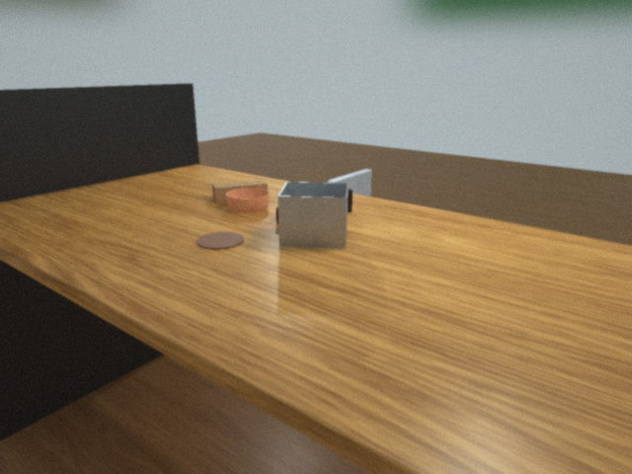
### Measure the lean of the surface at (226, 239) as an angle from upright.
about 90°

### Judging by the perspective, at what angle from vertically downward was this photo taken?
about 70°

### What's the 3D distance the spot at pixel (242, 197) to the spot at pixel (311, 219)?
about 35.3 cm

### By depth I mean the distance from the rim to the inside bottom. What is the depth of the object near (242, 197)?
about 3.4 cm

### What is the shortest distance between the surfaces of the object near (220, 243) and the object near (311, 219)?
about 7.2 cm

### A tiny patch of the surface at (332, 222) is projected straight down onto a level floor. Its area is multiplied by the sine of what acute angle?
about 0°

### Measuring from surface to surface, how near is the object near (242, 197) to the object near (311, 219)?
about 12.7 cm

